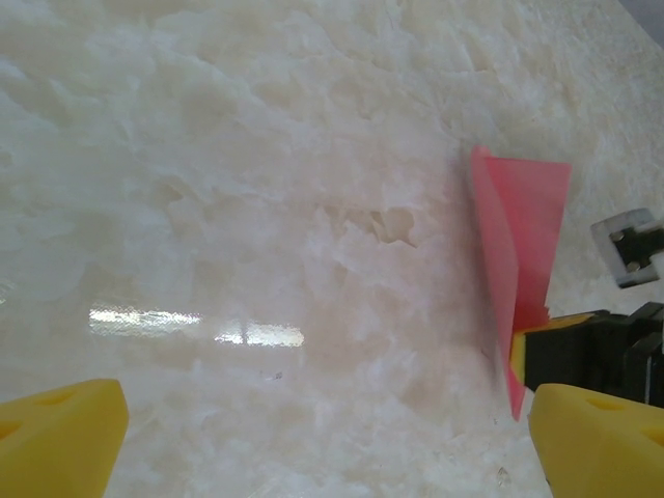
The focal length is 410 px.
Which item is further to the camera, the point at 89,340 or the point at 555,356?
the point at 555,356

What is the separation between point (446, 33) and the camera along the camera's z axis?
34.2 cm

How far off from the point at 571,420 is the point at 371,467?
0.196m

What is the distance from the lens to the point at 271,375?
8.61 inches

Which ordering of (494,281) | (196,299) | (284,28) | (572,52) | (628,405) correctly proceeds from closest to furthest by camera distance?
(628,405)
(196,299)
(284,28)
(494,281)
(572,52)

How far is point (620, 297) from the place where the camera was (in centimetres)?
46.7

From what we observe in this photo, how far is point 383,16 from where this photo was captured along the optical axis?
0.985 ft

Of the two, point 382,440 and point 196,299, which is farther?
point 382,440

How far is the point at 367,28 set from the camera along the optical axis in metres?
0.290

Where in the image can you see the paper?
(524, 224)

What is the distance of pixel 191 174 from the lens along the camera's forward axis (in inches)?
8.18

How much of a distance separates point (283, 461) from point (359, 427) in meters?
0.052

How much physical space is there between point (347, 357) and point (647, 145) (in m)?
0.591

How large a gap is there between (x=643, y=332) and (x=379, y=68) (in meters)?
0.230

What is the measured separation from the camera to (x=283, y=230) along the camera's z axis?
0.766ft

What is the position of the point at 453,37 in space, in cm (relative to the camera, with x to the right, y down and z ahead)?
(11.0, -18.4, 34.7)

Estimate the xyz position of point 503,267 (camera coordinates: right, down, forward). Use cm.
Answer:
(12.7, 1.0, 29.0)

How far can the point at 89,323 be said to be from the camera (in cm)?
17.5
